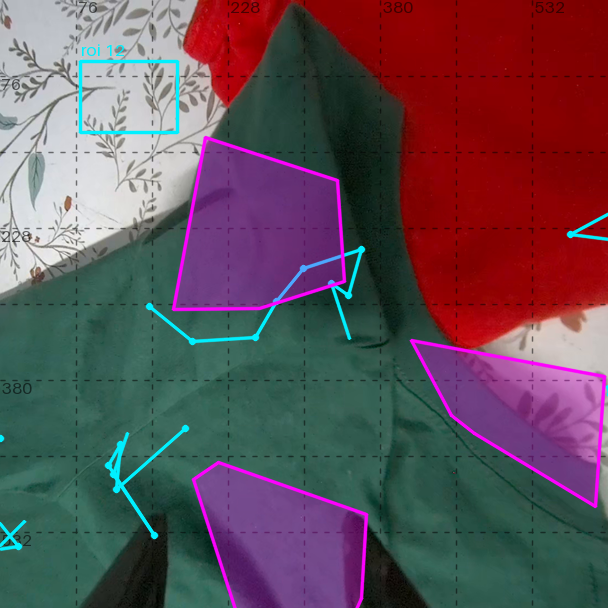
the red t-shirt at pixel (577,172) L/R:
right
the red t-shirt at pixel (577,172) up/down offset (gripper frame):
7.5 centimetres up
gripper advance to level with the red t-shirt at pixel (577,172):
6.0 centimetres
